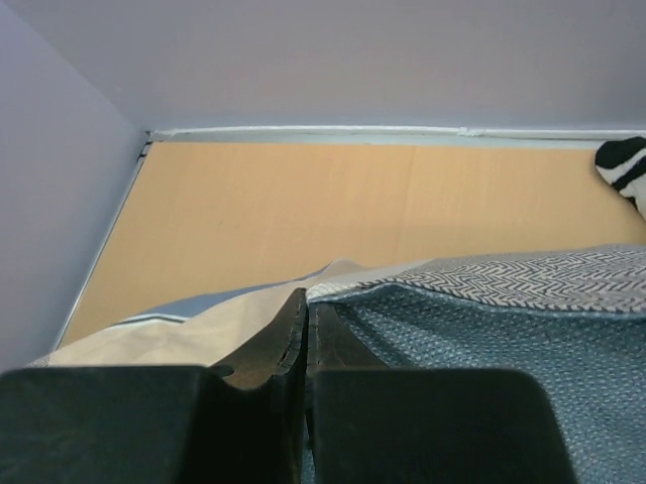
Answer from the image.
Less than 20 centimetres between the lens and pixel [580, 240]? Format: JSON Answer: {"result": false}
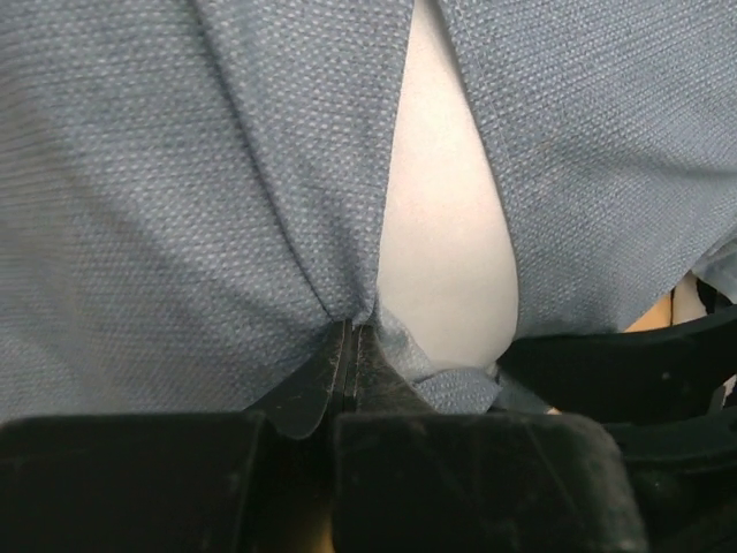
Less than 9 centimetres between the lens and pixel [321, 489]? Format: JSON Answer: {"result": true}
